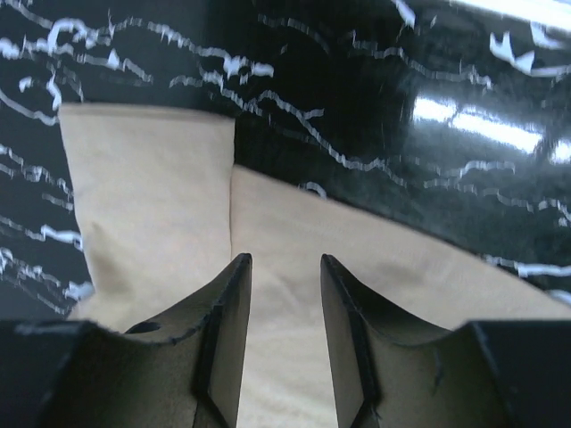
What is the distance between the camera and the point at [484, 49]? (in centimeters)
14.9 cm

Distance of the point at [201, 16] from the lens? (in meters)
0.170 m

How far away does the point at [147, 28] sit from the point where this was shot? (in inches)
7.1 in

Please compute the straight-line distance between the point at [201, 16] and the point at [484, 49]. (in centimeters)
13.2 cm

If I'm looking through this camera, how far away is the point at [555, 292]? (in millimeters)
191 mm

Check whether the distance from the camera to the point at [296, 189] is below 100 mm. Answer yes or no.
no

